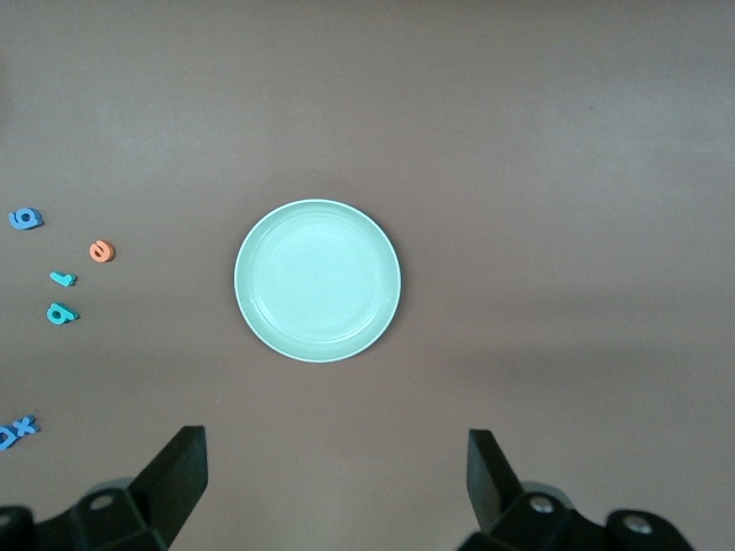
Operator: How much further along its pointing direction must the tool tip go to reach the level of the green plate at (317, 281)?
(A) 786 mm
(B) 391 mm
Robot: (B) 391 mm
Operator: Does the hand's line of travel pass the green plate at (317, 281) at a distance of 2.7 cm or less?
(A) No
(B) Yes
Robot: (A) No
